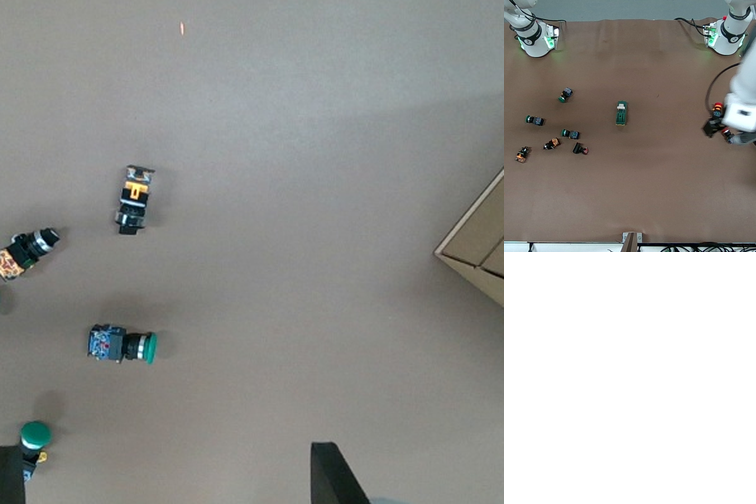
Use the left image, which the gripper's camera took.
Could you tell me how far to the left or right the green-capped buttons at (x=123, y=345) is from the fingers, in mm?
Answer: 77 mm to the left.
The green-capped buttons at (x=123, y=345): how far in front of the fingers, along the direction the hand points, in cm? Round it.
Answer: 41 cm.
